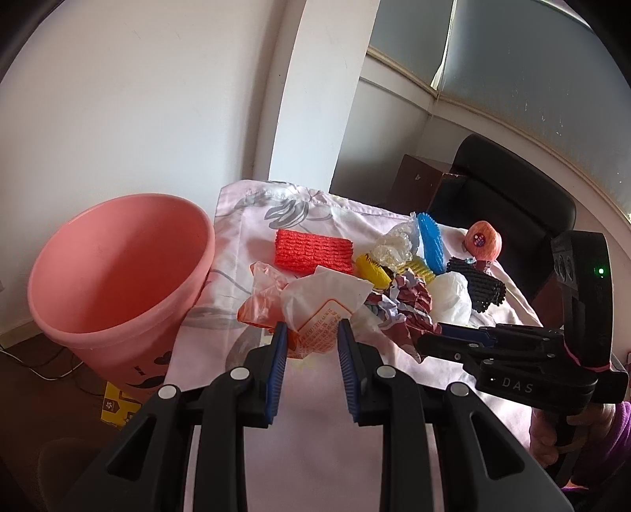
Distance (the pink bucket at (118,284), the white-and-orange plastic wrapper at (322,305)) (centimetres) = 33.3
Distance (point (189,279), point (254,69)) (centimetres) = 68.1
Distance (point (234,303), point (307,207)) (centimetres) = 21.8
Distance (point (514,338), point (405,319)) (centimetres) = 10.3
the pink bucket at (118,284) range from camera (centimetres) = 27.6
